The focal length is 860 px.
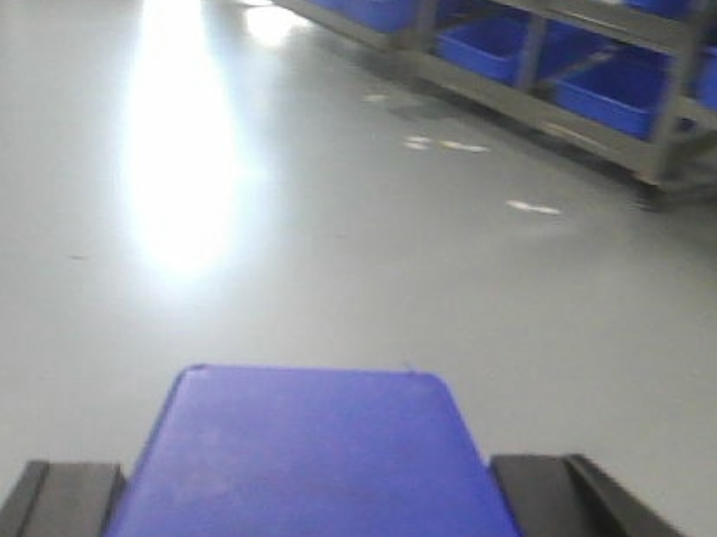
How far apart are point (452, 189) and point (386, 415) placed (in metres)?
2.69

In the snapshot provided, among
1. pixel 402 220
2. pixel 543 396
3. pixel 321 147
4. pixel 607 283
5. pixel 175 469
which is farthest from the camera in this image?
pixel 321 147

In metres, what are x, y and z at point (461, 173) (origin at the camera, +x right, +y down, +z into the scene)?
(0.339, -0.315, 2.885)

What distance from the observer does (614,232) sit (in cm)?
259.5

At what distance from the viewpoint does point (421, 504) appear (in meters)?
0.09

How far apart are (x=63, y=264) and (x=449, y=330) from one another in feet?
3.14

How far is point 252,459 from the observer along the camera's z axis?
9.8 centimetres

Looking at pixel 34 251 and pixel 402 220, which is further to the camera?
pixel 402 220

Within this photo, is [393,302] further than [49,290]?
Yes

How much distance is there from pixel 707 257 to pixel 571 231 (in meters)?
0.38

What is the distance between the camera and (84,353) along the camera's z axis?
6.097 feet

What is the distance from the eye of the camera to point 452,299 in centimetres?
224.8

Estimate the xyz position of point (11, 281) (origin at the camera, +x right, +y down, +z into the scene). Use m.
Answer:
(-0.824, 0.031, 2.006)

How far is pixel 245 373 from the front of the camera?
4.65 inches

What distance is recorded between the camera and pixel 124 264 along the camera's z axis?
2.17 metres

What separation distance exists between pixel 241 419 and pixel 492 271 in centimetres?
231.4

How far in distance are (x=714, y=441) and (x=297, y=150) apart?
1.65 m

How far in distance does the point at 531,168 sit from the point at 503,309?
31.71 inches

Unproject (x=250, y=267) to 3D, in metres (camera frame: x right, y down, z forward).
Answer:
(-0.283, -0.003, 2.242)

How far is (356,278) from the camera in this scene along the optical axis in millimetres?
2316

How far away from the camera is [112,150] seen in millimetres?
2695

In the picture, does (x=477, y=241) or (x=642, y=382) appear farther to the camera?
(x=477, y=241)

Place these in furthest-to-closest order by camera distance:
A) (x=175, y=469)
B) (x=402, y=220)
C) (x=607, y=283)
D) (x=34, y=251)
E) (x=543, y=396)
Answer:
(x=402, y=220) → (x=607, y=283) → (x=34, y=251) → (x=543, y=396) → (x=175, y=469)
